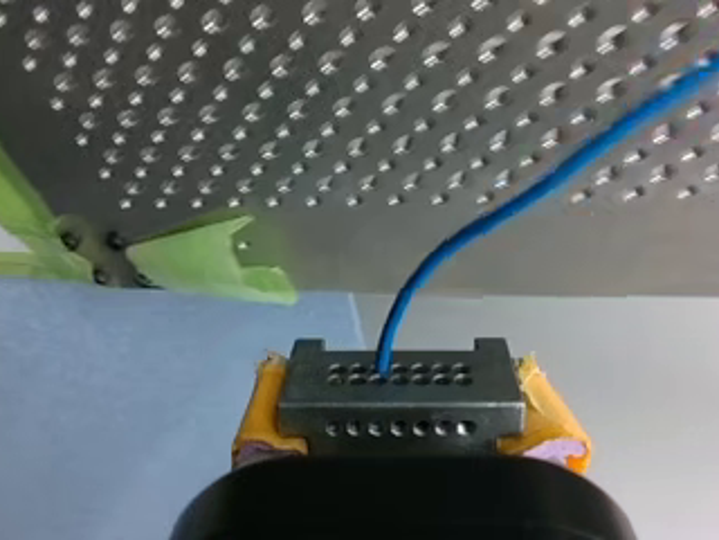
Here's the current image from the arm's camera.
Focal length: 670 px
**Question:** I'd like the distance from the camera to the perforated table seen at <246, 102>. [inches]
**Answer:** 11.3

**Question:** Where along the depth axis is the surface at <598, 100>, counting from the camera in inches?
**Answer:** 9.8

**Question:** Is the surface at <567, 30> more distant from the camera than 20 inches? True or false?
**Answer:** False.

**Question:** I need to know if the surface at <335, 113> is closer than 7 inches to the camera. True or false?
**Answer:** False.

